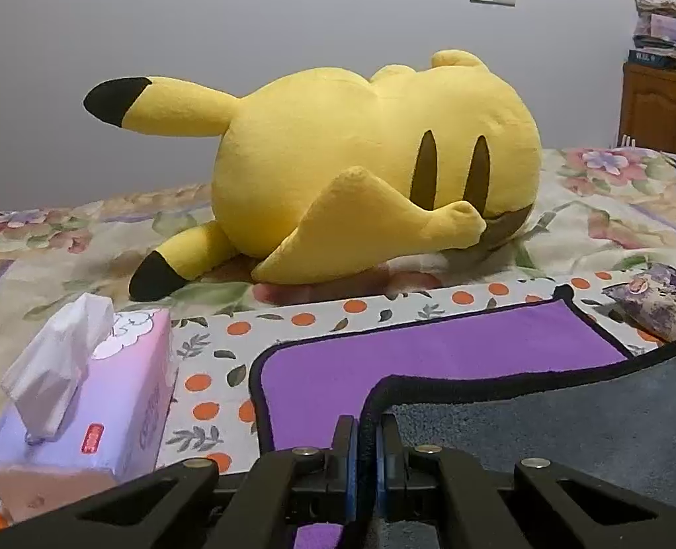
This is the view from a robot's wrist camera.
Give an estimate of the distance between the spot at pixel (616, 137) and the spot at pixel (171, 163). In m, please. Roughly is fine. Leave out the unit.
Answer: 1.68
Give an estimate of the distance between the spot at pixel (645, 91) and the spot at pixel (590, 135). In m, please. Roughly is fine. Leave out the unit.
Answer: 0.30
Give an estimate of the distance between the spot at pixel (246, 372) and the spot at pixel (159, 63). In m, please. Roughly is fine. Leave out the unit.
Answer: 1.34
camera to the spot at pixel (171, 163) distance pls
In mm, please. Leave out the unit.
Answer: 1517
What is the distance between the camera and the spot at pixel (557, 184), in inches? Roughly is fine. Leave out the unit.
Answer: 32
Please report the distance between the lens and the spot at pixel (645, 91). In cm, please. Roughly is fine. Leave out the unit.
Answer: 150
